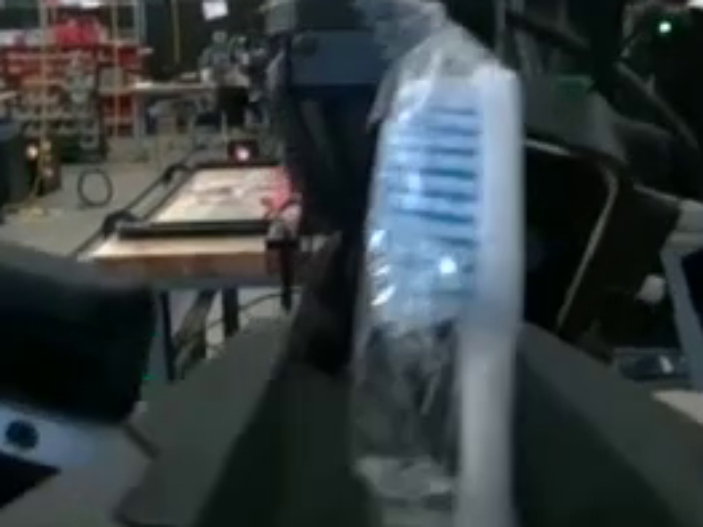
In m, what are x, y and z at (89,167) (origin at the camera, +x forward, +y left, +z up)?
(5.848, 1.799, 0.660)

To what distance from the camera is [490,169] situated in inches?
3.97

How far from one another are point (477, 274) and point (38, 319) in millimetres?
90

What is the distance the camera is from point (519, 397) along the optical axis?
0.096 m

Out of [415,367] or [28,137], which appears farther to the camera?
[28,137]

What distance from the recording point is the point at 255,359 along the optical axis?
0.095 meters

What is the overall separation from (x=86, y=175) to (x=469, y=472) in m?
6.110

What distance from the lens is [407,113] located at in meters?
0.106

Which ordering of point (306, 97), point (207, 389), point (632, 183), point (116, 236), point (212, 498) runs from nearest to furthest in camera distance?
point (212, 498)
point (207, 389)
point (306, 97)
point (632, 183)
point (116, 236)

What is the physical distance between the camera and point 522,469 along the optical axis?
96 mm

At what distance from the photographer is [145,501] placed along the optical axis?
64 mm

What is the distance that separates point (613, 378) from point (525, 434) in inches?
0.49

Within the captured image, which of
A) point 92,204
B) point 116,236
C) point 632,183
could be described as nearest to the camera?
point 632,183

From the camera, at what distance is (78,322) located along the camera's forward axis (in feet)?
0.502

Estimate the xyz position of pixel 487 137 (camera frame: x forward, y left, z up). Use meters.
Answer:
(0.102, -0.016, 0.015)

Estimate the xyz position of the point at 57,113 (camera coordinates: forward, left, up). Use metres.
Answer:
(5.648, 1.959, 0.996)

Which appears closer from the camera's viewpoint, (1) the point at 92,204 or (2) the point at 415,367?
(2) the point at 415,367

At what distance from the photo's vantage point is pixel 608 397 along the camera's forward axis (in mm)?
84

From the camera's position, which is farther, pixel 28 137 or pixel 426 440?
pixel 28 137

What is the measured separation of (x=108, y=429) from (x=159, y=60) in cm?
590.1

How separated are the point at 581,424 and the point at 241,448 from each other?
32mm

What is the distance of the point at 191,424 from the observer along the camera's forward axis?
78 mm

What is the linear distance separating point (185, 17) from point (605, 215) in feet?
19.263
